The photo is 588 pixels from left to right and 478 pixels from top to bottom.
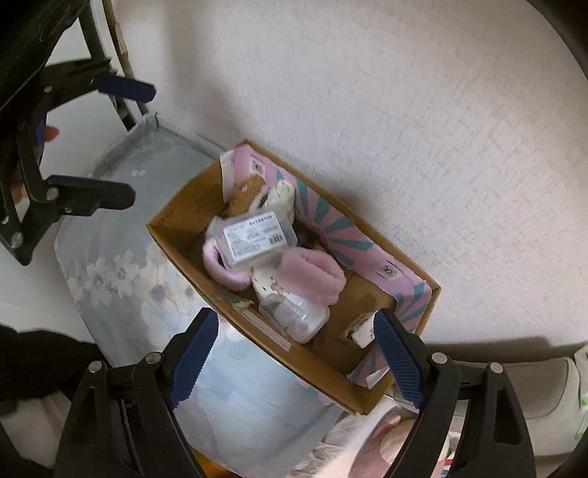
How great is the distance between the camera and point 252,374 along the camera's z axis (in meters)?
0.21

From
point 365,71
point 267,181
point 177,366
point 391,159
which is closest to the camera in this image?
point 177,366

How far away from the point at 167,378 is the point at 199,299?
0.598 feet

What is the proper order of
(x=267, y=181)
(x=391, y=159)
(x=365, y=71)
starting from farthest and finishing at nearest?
1. (x=267, y=181)
2. (x=391, y=159)
3. (x=365, y=71)

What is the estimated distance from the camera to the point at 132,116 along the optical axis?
0.30 meters

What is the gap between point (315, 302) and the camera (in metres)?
0.22

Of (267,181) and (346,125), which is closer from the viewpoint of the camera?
(346,125)

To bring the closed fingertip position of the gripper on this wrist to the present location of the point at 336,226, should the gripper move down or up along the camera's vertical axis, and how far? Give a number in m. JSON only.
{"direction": "up", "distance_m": 0.060}

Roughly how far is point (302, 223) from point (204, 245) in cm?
11.8

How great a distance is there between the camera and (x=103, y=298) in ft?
0.71

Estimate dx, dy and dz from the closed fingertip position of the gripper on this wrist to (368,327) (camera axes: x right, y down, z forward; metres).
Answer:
(0.072, 0.041, 0.076)

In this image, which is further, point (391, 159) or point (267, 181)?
point (267, 181)

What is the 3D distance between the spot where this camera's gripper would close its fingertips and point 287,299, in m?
0.10

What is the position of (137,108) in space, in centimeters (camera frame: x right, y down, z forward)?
(-31.3, -27.9, 30.3)

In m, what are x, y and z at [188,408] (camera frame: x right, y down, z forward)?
(-0.121, 0.181, 0.189)

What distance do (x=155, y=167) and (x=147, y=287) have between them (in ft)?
0.62

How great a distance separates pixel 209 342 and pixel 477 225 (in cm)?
22.2

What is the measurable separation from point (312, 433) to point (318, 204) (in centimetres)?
25.7

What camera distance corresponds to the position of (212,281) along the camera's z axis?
227 mm

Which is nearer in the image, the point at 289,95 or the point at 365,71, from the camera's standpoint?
the point at 365,71

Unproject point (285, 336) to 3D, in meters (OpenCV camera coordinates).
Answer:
(-0.009, 0.091, 0.223)

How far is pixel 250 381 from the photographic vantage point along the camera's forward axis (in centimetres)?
20.7

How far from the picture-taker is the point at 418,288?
22.0 cm

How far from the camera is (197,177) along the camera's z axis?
0.709 ft

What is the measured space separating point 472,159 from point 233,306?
0.761 ft

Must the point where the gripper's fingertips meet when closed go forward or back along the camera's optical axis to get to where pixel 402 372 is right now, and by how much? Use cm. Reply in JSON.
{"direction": "back", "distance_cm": 5.8}

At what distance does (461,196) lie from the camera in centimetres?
14.8
